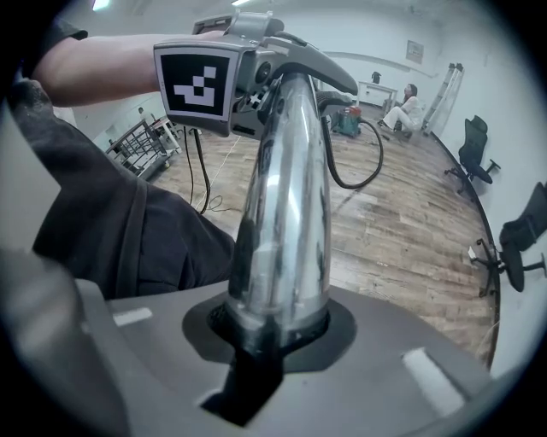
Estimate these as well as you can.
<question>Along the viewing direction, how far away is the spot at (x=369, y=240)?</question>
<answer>That's 80.6 cm.</answer>
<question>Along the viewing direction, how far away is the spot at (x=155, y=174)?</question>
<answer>That's 195.5 cm.</answer>
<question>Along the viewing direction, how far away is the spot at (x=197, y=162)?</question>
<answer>That's 179.3 cm.</answer>
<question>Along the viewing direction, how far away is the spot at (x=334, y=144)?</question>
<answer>That's 150.2 cm.</answer>
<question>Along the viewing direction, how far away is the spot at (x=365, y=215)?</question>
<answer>That's 91.6 cm.</answer>
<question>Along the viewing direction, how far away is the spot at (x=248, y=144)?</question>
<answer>That's 179.1 cm.</answer>
